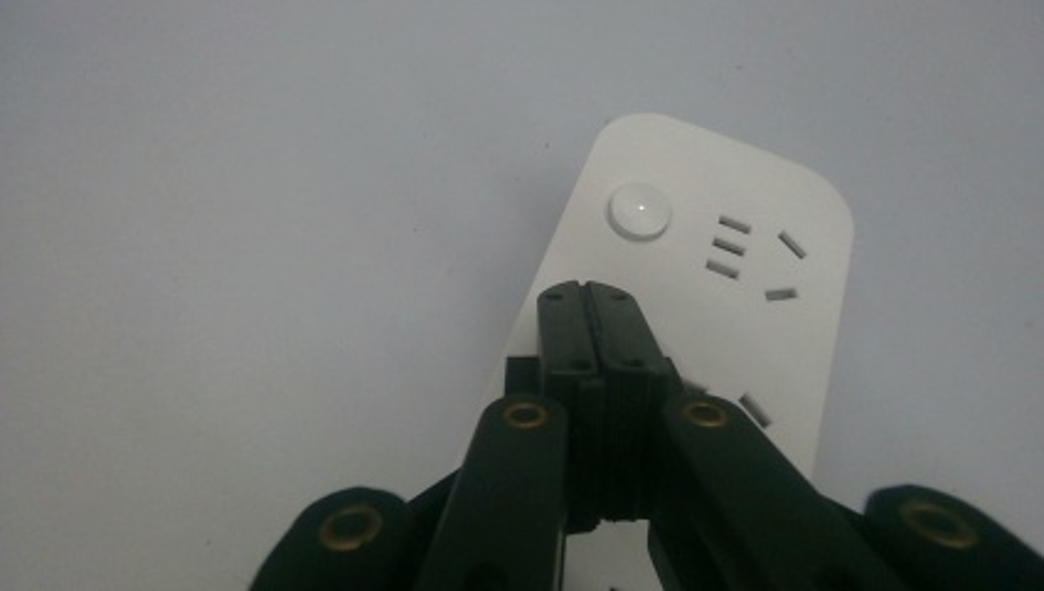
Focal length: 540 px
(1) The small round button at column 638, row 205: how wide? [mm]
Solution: 15 millimetres.
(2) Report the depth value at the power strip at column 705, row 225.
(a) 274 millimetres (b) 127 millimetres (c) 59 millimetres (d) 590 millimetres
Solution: (b)
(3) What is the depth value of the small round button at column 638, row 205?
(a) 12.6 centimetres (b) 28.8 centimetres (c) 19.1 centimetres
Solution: (a)
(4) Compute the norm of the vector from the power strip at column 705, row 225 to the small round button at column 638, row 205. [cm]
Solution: 1.7 centimetres.
